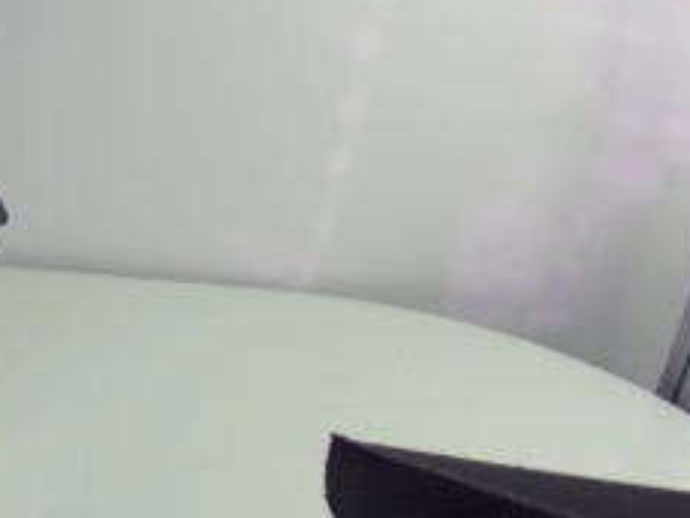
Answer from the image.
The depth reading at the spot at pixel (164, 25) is 69 centimeters.
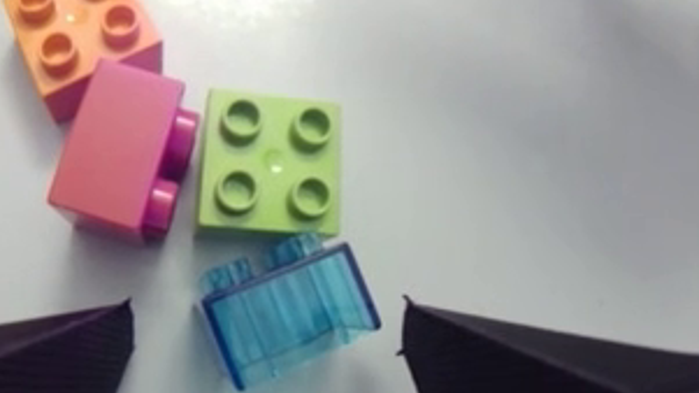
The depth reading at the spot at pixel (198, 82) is 13 centimeters.
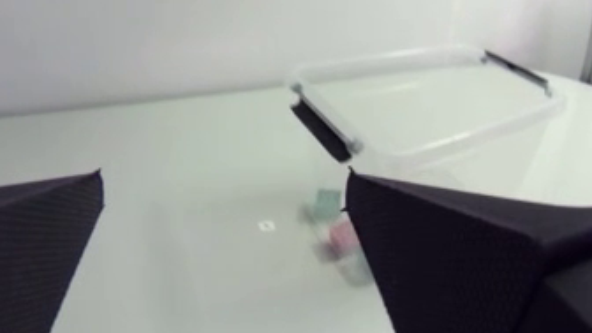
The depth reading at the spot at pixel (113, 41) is 65 centimeters.
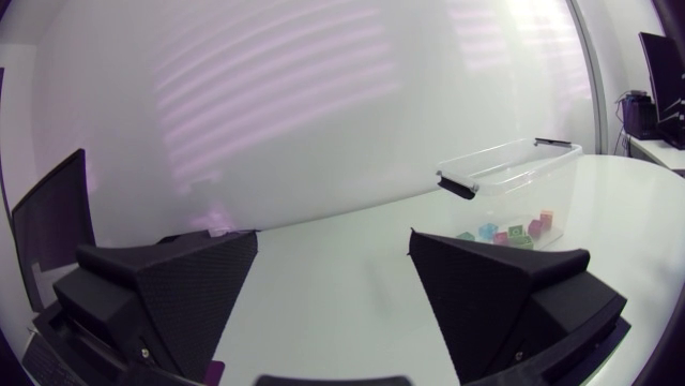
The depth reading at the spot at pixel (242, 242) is 9 centimeters.
